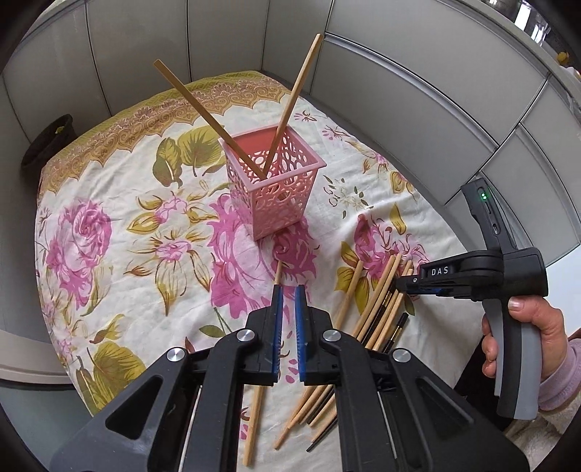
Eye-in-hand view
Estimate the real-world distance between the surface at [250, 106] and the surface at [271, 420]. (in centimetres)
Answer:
50.0
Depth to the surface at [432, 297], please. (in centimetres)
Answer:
25.6
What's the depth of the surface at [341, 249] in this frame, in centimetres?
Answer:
27.1
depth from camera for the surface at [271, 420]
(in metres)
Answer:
0.170
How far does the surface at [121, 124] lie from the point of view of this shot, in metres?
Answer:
0.309
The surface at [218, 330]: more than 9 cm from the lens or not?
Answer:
yes
